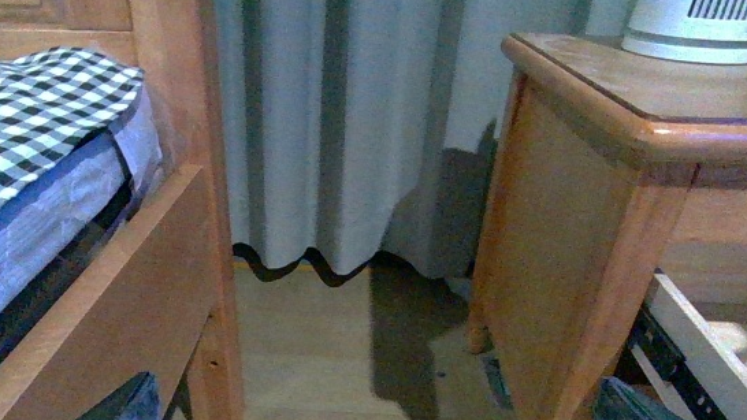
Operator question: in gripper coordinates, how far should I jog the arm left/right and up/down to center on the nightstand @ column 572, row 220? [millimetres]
right: 213mm and down: 127mm
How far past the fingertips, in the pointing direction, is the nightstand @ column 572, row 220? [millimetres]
370mm
